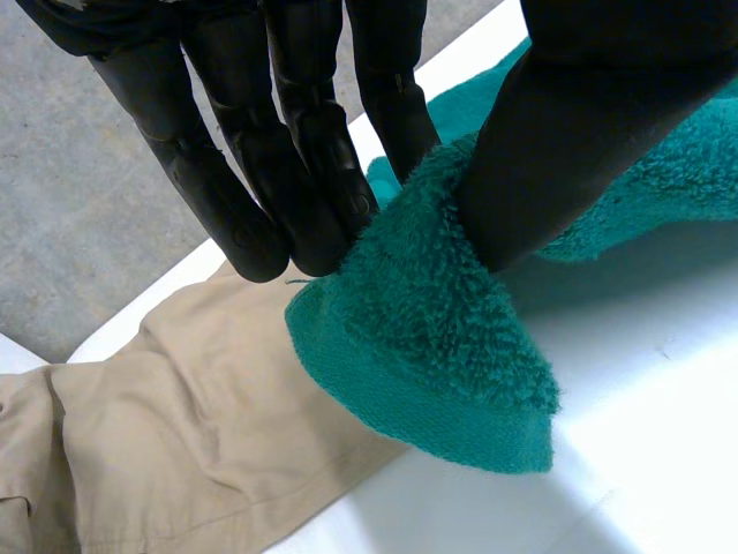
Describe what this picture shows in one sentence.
A black robotic hand is gripping a teal towel above a white surface, with a beige piece of clothing or cloth lying nearby.

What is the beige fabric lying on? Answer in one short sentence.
The beige fabric is lying on a white surface.

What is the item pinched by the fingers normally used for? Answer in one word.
Drying

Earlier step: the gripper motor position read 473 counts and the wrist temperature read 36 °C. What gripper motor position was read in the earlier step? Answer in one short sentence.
The gripper motor position was 473 counts.

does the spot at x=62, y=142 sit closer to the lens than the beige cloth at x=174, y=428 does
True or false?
False

